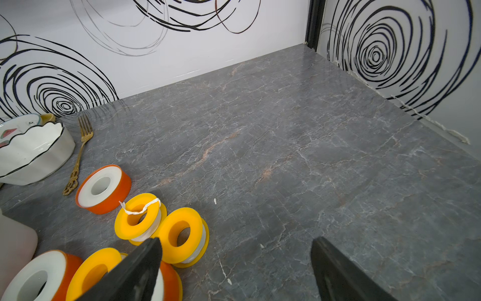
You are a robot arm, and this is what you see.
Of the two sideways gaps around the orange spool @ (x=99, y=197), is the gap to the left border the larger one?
No.

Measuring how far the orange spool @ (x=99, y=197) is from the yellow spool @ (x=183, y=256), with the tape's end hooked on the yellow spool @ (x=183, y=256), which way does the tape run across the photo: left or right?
Left.

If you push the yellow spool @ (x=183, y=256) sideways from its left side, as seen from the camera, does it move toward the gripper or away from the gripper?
Toward the gripper.

